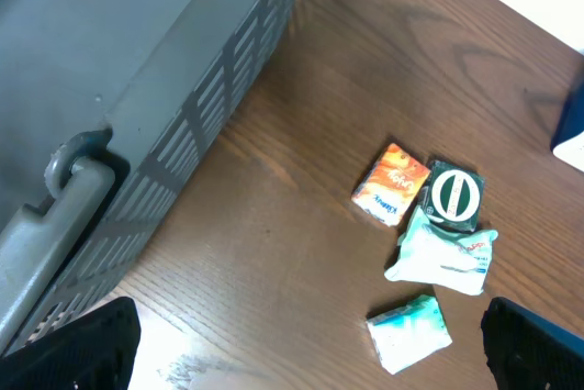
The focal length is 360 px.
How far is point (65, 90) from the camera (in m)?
0.341
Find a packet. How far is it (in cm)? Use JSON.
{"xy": [445, 257], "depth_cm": 36.5}
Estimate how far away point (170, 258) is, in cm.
35.4
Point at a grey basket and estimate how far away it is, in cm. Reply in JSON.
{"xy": [165, 102], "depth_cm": 10.8}
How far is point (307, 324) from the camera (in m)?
0.368
